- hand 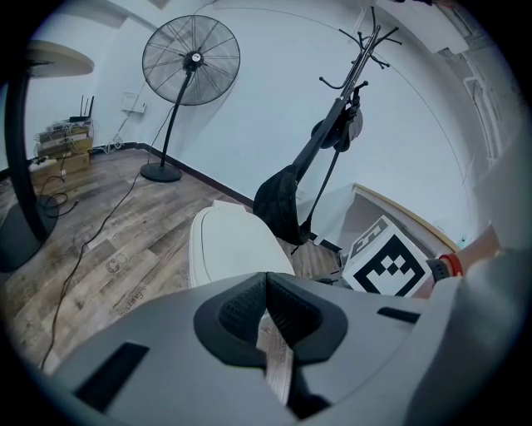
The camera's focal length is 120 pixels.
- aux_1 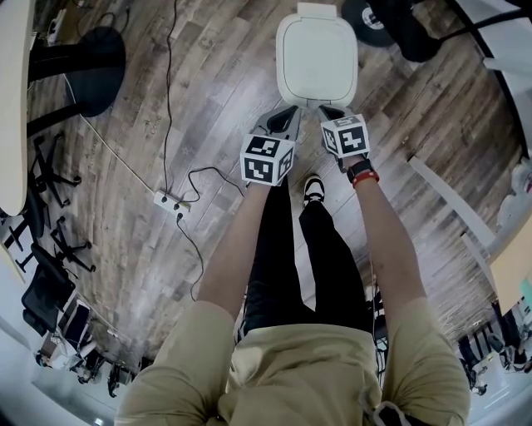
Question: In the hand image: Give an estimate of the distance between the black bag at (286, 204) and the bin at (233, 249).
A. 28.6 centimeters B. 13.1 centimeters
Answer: A

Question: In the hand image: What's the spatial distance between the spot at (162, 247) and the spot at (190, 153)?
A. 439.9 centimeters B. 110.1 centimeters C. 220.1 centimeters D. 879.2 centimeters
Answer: B

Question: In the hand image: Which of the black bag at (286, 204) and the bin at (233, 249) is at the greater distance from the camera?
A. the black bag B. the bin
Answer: A

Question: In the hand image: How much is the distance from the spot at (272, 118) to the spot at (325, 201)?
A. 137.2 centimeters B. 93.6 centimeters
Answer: B

